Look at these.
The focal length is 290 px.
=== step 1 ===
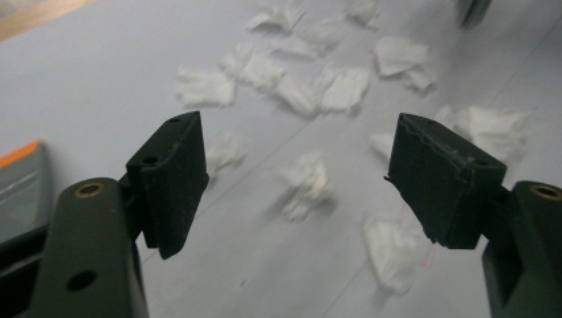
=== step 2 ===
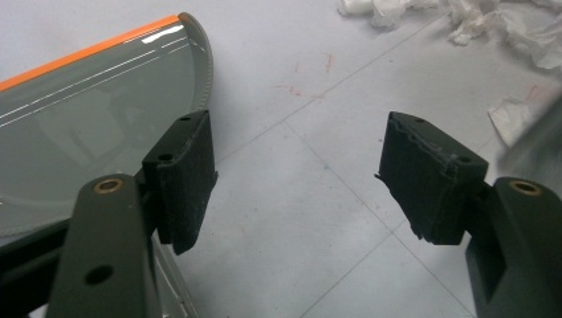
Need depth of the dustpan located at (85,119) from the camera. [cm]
18.8 cm
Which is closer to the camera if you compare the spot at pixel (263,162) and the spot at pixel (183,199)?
the spot at pixel (183,199)
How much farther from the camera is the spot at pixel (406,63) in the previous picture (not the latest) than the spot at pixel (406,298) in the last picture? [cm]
9.8 cm
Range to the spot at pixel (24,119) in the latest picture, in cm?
18.8 cm
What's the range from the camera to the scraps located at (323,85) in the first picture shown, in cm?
22.9 cm
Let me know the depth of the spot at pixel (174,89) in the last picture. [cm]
19.9 cm
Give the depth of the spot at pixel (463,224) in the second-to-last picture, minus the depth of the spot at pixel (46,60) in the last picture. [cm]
-13.4 cm
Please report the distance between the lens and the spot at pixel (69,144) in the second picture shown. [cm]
17.9 cm
